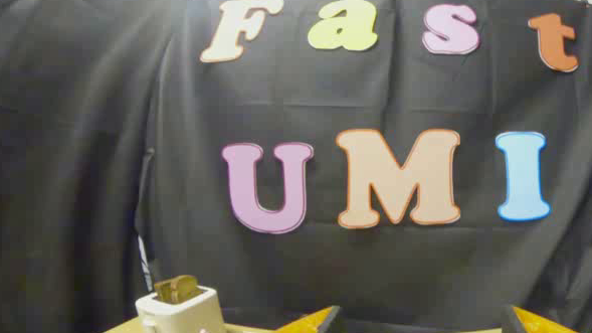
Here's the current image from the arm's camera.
### is point (x=307, y=181) behind point (x=421, y=195) depth-wise
yes

### Kindly provide the distance between point (x=326, y=161) and point (x=178, y=328). Answer in a sentence.
As the crow flies, point (x=326, y=161) to point (x=178, y=328) is 64.9 cm.

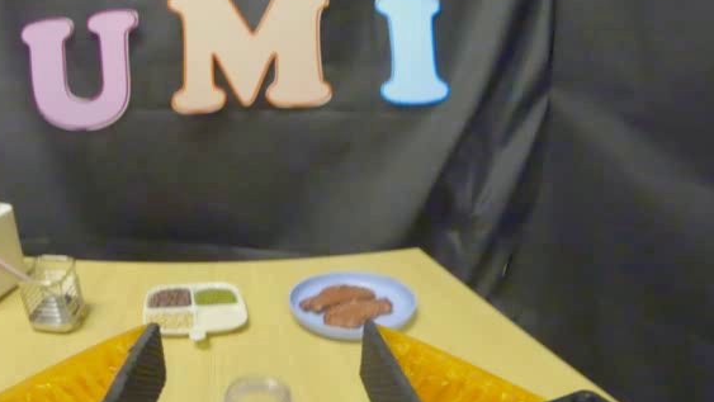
### is point (x=368, y=259) behind point (x=444, y=304) depth-wise
yes

### Kindly provide the distance between point (x=299, y=393) and point (x=17, y=89). Answer in a sentence.
As the crow flies, point (x=299, y=393) to point (x=17, y=89) is 97.4 cm.

